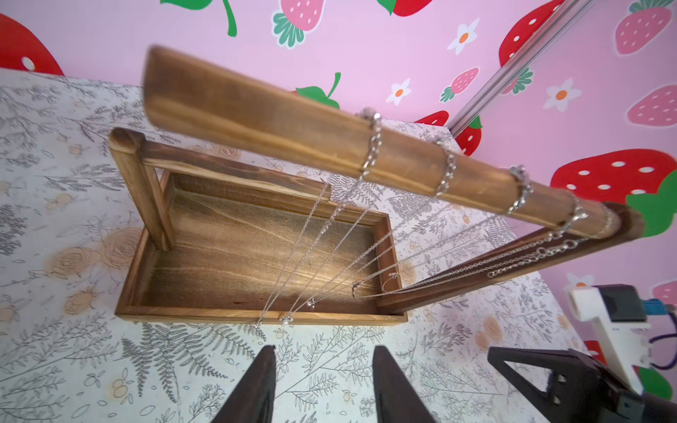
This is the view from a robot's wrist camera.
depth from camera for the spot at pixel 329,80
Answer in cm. 45.5
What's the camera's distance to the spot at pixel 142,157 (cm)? 14.8
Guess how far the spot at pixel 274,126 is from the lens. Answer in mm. 62
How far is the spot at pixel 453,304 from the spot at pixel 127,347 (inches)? 16.4
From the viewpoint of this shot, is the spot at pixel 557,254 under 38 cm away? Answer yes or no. Yes
